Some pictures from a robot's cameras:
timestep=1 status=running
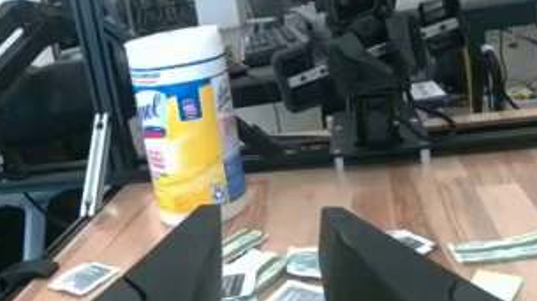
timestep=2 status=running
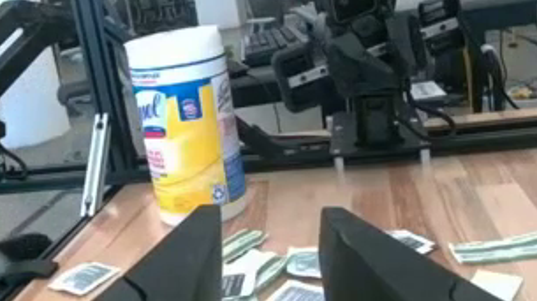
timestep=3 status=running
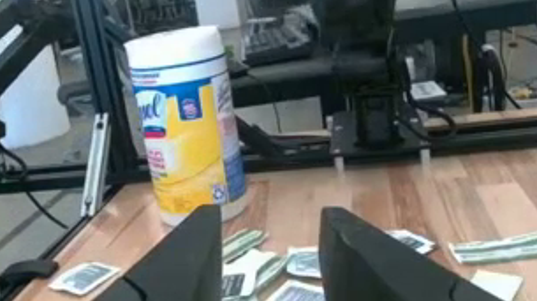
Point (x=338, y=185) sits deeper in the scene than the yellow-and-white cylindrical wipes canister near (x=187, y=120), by 9.1 cm.
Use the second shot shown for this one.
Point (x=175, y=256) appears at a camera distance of 8.4 cm.
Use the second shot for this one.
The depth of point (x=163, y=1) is 495.1 cm.
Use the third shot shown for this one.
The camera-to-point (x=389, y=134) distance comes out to 71.1 cm.
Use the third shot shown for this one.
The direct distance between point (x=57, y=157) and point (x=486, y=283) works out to 66.2 cm.
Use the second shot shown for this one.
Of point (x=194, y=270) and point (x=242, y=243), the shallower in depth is point (x=194, y=270).
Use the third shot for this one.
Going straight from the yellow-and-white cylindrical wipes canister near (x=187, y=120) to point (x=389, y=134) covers 26.7 cm.
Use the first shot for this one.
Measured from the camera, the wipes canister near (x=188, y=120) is 57.1 cm away.
